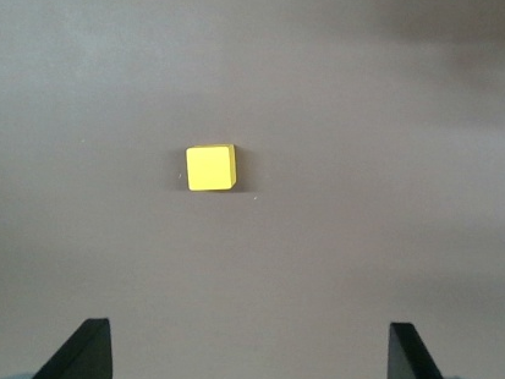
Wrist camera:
Compared to 7.6 cm, is the block @ (210, 163) wider? Answer: No
Depth estimate for the block @ (210, 163), please. Answer: I'd estimate 54.1 cm.
